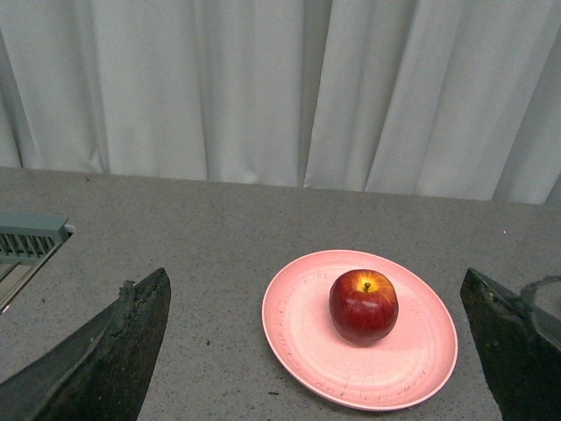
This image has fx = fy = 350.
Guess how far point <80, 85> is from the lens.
0.641 m
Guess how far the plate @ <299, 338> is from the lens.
0.405 m
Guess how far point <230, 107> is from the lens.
0.644 m
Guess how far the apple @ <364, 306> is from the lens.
0.367 m
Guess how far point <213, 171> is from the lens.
0.729 m
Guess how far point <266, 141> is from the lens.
0.672 m
